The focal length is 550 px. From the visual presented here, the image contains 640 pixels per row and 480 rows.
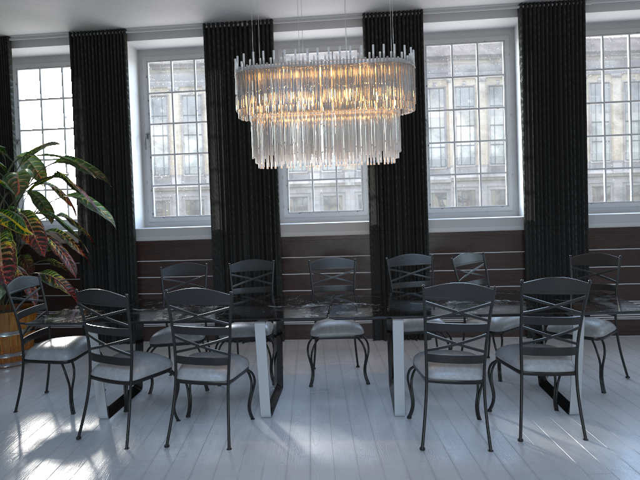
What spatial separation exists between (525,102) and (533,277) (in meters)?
1.73

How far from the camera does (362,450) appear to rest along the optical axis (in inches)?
125

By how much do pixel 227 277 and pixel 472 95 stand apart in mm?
3233

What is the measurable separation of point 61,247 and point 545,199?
4.62m

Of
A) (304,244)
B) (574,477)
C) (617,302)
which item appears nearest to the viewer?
(574,477)

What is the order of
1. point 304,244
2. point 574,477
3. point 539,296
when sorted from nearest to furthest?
1. point 574,477
2. point 539,296
3. point 304,244

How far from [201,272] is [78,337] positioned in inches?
41.7

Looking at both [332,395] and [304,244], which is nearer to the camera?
[332,395]

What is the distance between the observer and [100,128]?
583 centimetres

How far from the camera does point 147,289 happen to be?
591 cm

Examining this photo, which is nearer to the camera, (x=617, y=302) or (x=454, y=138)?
(x=617, y=302)

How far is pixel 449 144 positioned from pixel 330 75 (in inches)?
103

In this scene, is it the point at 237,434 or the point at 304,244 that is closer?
the point at 237,434

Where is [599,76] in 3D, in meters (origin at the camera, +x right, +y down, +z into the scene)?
(2.92, -1.48, 5.79)

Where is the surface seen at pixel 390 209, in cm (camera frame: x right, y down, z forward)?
(72, -9, 561)

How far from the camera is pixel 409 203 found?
558 cm

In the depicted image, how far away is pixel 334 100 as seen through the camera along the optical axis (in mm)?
3681

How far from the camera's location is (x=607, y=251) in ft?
18.0

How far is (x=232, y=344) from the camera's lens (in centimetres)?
569

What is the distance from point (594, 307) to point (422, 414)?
4.25 ft

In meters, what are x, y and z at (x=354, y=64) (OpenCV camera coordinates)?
(0.23, -1.02, 3.66)

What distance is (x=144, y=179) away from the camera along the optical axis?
245 inches

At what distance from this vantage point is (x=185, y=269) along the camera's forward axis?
470 centimetres
